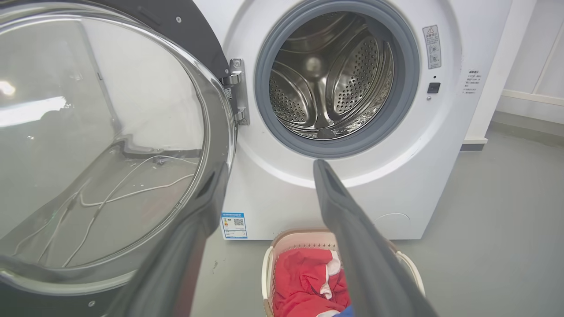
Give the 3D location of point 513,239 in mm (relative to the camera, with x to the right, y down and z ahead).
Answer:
(758, 279, 647)

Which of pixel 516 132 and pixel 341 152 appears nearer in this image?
pixel 341 152

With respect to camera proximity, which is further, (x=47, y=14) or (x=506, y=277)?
(x=506, y=277)

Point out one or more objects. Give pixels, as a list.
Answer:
- door (101,145)

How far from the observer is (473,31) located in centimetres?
37.2

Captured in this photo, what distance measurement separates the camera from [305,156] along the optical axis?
534 millimetres

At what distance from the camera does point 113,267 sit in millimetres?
246

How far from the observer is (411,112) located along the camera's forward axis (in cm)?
47.3

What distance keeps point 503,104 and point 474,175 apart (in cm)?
90.4

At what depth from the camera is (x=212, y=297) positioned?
0.550m

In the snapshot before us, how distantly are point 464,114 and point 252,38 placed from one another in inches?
18.52

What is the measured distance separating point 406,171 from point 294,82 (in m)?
0.481

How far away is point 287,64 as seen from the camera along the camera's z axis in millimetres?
772

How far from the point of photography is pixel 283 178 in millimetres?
548

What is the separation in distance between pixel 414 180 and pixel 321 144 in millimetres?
254

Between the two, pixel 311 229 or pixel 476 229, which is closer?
pixel 311 229

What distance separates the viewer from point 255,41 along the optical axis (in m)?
0.419

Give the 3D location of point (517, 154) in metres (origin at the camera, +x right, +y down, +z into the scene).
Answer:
(1.262, 0.007, 1.069)
